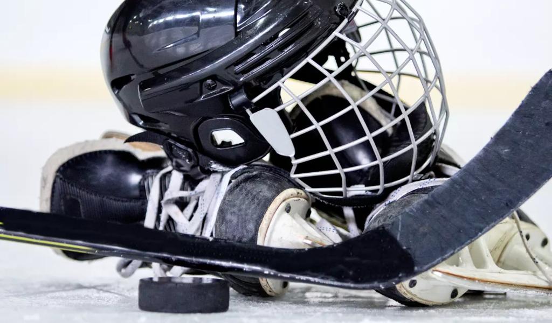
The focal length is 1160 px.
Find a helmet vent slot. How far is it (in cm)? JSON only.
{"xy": [274, 47], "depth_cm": 102.6}
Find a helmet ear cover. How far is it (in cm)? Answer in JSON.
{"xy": [229, 148], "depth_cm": 109.6}
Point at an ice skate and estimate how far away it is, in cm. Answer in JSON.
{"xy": [202, 203], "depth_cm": 111.4}
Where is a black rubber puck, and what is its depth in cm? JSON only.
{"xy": [183, 295], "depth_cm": 94.7}
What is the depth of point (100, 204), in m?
1.202
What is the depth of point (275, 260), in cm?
95.7
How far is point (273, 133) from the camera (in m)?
1.051
